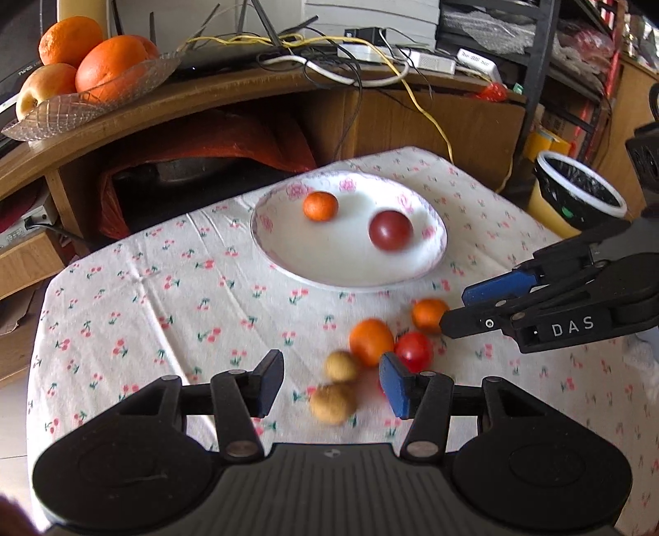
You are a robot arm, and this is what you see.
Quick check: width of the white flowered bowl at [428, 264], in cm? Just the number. 17.9
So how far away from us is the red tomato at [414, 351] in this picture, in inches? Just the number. 7.8
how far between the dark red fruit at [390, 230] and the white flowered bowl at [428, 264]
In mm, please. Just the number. 46
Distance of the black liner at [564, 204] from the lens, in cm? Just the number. 48.7
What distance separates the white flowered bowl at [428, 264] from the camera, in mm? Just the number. 243
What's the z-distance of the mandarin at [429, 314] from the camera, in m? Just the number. 0.220
